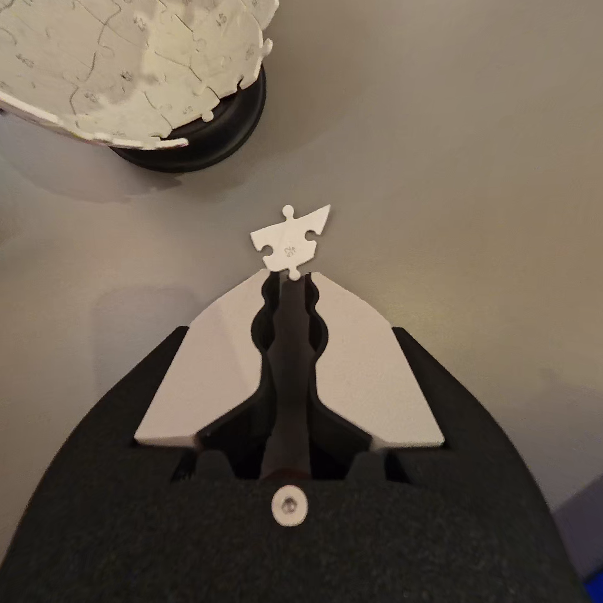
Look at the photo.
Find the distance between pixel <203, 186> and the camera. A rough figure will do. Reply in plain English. From the lens, pixel <203, 186> is about 15cm away.
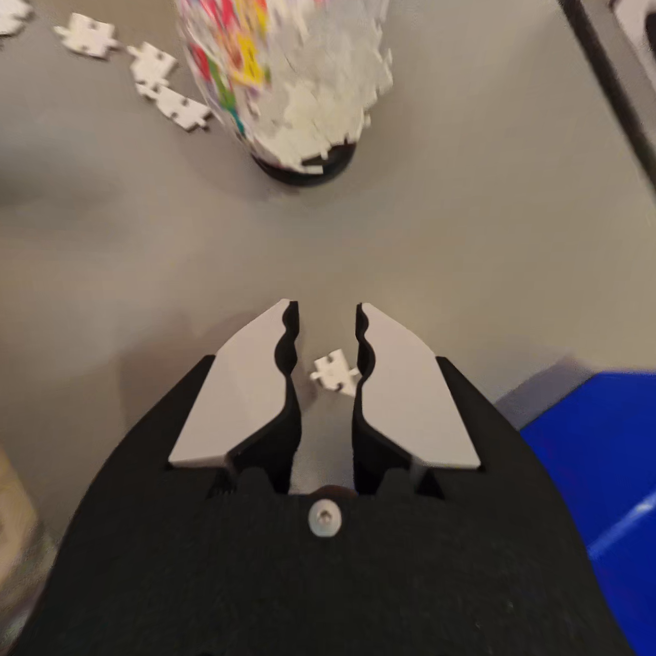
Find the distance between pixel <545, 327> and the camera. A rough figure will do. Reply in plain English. From the lens, pixel <545, 327> is about 24cm away.
